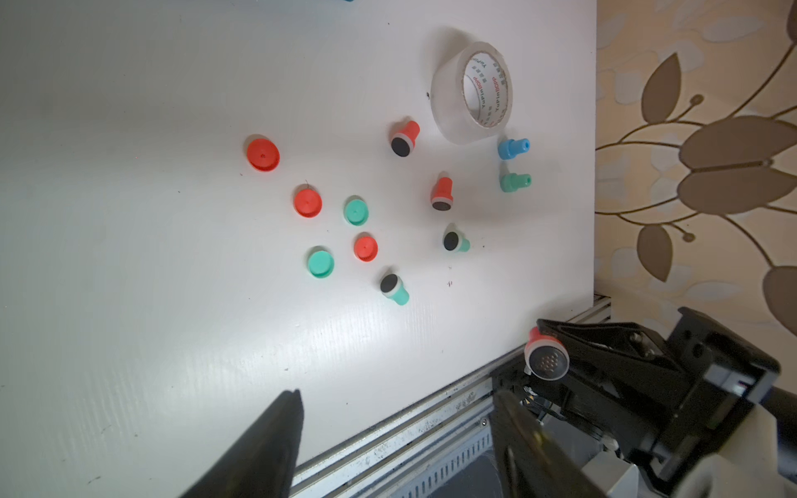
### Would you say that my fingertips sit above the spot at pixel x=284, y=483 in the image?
Yes

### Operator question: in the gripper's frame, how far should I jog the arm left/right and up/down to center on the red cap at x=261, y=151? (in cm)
Left by 12.1 cm / up by 4.8 cm

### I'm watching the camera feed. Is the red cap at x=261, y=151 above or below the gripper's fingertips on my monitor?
Above

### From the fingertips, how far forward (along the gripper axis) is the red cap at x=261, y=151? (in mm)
Approx. 196 mm

